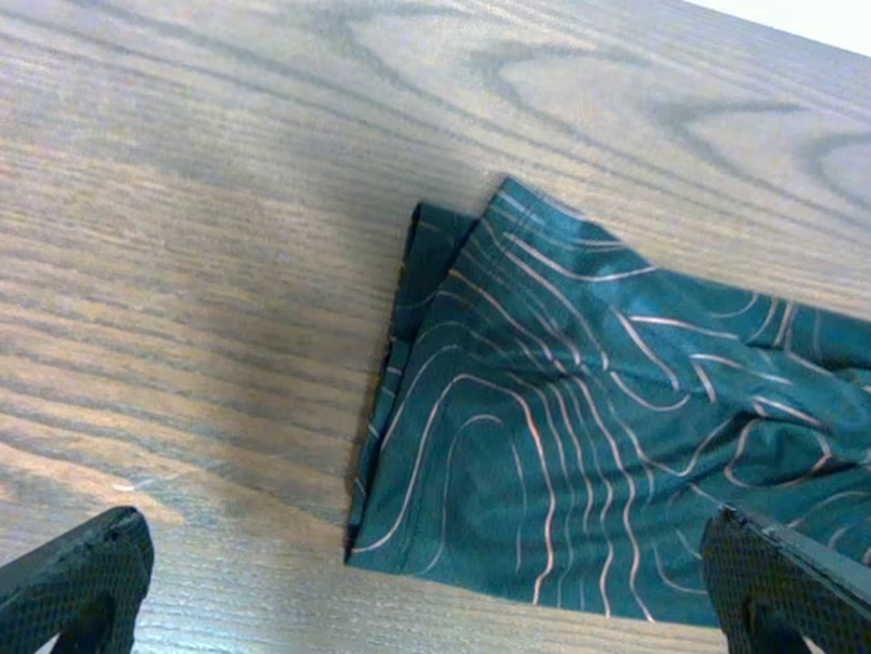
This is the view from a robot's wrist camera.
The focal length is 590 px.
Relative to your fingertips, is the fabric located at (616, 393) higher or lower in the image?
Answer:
Higher.
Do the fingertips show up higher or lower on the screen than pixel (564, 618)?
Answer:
Higher.
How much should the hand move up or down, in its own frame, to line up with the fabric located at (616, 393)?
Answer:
Down by 7.0 centimetres.
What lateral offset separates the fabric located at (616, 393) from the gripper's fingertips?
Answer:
Right by 8.4 centimetres.
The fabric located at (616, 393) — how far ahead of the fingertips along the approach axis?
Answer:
15.2 centimetres.
